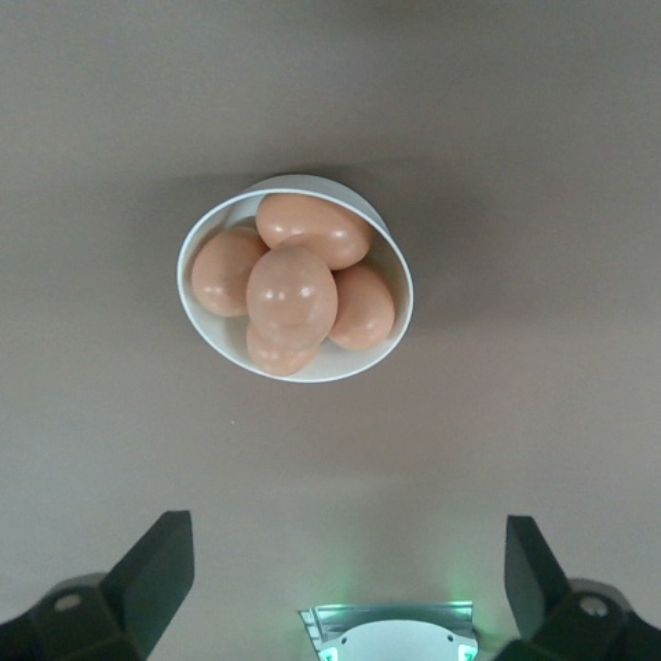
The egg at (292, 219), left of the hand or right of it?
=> left
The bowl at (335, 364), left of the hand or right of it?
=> left
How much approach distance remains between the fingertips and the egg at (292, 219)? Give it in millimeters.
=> 103 millimeters
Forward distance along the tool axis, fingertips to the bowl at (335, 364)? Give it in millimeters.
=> 151 millimeters
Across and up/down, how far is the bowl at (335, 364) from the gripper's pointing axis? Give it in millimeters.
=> 19 millimeters left; 24 millimeters up
